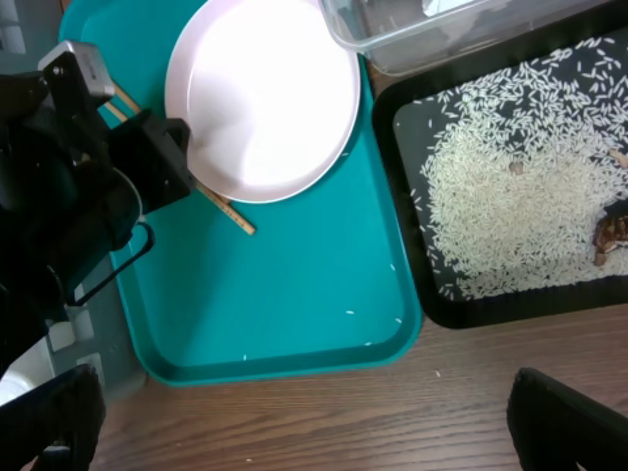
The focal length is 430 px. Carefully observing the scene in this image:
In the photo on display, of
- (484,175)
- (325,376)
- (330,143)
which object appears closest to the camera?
(484,175)

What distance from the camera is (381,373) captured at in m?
0.376

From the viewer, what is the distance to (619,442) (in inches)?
2.52

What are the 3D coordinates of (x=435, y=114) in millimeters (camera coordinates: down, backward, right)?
(-95, -333, 94)

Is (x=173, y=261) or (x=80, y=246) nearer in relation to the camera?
(x=80, y=246)

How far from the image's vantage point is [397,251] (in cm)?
35.4

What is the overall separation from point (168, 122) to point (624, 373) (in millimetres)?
408

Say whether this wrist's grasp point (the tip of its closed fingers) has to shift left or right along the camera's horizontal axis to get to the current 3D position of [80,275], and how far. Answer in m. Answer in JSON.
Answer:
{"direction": "left", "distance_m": 0.134}

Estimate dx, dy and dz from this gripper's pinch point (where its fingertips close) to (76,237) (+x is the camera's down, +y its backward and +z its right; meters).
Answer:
(-0.033, -0.142, -0.133)

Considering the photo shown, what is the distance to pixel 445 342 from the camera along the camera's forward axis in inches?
13.95

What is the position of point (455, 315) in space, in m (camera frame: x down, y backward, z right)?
(0.063, -0.337, 0.112)

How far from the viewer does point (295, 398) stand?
0.408 metres

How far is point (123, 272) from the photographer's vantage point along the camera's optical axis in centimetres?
44.5

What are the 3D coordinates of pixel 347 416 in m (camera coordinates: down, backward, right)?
(0.167, -0.392, 0.031)

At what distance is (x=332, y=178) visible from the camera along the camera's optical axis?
36.7 centimetres

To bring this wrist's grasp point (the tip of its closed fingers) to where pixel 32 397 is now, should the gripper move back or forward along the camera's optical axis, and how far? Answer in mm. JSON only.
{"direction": "back", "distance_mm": 21}

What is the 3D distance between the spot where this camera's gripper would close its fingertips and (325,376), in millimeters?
315

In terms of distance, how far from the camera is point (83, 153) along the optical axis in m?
0.258

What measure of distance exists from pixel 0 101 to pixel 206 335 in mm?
291

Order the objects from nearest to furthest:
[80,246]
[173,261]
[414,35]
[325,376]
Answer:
[80,246]
[414,35]
[325,376]
[173,261]

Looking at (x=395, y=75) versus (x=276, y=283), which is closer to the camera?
(x=395, y=75)

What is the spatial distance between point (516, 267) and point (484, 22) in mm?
177

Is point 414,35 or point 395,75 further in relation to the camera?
point 395,75

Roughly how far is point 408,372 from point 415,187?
15.8cm

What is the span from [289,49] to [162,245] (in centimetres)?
22.9

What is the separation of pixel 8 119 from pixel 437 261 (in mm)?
295

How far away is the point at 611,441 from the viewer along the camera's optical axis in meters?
0.066
